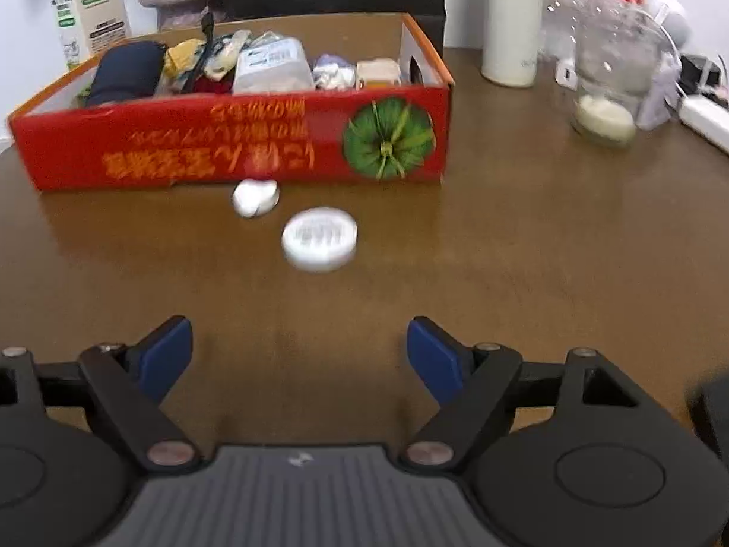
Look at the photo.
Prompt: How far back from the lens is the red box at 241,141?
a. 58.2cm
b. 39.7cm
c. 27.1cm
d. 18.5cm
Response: c.

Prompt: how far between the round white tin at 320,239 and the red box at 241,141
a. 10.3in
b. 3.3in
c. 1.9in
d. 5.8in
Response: b.

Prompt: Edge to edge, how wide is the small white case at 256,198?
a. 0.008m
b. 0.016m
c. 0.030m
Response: c.

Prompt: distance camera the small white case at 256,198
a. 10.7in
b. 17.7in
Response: a.

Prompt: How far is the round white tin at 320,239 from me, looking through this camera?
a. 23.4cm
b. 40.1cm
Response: a.

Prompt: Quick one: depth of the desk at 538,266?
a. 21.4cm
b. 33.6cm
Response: a.

